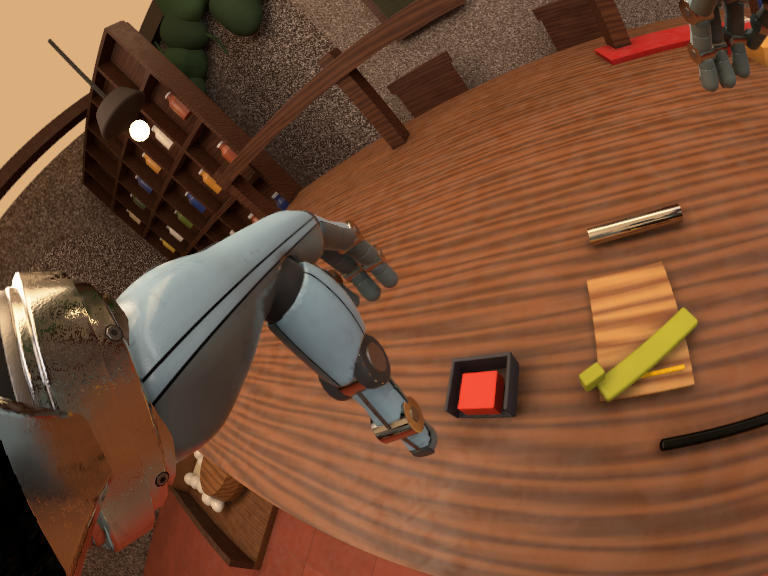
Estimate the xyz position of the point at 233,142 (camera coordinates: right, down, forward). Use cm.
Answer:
(-91.3, -88.3, 161.0)

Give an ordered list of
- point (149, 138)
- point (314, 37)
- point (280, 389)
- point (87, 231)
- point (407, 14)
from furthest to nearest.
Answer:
point (87, 231) > point (314, 37) > point (149, 138) > point (407, 14) > point (280, 389)

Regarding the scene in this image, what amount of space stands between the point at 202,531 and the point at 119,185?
305.4 centimetres

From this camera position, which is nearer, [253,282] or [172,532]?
[253,282]

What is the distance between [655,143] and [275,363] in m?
1.043

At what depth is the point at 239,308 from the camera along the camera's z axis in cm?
7.2

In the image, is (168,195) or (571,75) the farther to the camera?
(168,195)

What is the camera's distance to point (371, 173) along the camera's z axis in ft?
4.054

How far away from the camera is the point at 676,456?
0.187 m

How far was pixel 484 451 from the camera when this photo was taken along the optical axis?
34.4cm

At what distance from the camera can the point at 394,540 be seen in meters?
0.328

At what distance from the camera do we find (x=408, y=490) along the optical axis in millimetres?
370

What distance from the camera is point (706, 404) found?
7.45 inches

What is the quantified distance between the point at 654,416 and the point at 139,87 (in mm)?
2761

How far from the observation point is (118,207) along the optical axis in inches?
99.64

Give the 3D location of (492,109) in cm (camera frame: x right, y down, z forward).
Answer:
(37.5, -61.7, 91.7)

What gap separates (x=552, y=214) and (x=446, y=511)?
1.651 feet

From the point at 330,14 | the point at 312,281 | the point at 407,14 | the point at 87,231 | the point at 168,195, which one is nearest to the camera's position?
the point at 312,281

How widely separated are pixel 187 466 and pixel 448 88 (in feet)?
12.176

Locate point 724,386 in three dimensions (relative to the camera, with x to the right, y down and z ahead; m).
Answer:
(0.369, 0.107, 0.181)

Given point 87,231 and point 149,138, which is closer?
point 149,138

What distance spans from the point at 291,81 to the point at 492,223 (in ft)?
8.542

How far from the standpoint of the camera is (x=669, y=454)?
0.194 m
